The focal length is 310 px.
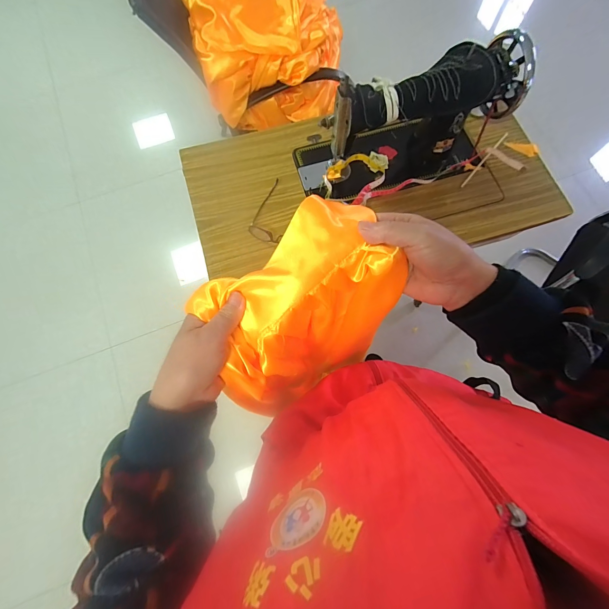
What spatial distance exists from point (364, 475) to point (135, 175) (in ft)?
6.063

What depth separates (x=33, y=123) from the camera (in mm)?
1652

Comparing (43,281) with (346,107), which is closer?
(346,107)

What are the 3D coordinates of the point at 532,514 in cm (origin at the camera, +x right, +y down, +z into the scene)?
(9.2, 8.5, 12.4)

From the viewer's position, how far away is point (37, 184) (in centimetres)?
152.5

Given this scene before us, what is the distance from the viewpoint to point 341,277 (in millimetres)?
296

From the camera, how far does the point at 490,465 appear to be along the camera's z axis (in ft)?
0.502

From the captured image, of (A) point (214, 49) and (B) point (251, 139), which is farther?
(A) point (214, 49)

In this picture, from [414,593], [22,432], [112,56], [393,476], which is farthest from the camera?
[112,56]

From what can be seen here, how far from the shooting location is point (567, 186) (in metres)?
1.635

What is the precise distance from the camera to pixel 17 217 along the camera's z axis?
148.1cm

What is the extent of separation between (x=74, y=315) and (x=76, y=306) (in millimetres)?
39

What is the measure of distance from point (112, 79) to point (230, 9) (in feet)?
4.253

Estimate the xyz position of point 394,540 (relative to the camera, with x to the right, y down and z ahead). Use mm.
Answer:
(42, 112, 146)

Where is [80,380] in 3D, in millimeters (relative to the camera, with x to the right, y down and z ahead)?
(-930, 317, 1278)

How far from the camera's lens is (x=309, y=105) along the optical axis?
1.055 meters

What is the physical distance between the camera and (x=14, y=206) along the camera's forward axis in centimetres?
148.7

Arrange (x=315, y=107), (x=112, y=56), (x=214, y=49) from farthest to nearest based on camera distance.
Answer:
(x=112, y=56)
(x=315, y=107)
(x=214, y=49)

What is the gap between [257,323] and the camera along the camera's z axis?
291mm

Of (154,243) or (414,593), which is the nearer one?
(414,593)

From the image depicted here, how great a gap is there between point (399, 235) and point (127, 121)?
1.981 metres

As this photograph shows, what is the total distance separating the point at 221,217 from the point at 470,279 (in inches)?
21.34

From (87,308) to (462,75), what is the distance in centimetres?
152.3
